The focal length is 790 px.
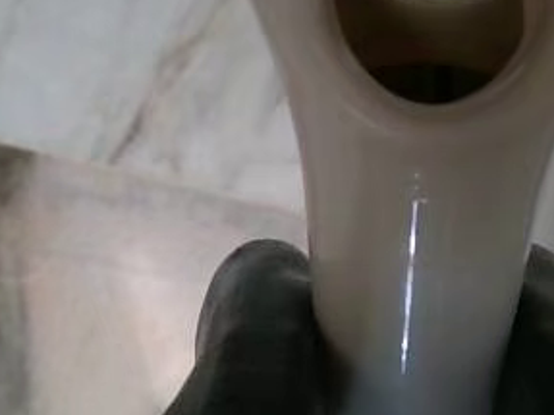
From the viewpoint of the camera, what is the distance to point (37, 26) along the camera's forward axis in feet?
2.09

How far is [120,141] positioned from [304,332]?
57.3 centimetres

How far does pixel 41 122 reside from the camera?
2.096 ft

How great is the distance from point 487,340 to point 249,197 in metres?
0.55

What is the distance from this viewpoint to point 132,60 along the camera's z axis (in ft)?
2.07

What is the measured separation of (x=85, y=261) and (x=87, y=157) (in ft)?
0.27

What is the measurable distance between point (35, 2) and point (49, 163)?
0.12 metres

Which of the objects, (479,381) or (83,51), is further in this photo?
(83,51)

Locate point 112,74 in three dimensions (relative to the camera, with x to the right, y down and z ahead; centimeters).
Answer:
(-12.6, -10.3, 63.2)

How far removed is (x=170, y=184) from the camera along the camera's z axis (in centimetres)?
63.1

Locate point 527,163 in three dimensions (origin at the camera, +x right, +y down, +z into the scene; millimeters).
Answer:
(21, -4, 65)

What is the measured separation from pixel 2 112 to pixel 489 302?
0.62 m

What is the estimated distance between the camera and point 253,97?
62.3 cm

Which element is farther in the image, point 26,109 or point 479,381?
point 26,109

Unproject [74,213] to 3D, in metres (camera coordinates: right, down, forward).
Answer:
(-0.159, 0.005, 0.639)

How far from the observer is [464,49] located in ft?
0.22

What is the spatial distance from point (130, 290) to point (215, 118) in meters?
0.15

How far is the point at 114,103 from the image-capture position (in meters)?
0.63

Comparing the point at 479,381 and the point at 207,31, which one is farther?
the point at 207,31

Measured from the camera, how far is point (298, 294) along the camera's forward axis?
0.273 ft

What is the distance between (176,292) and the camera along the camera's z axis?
0.63 meters
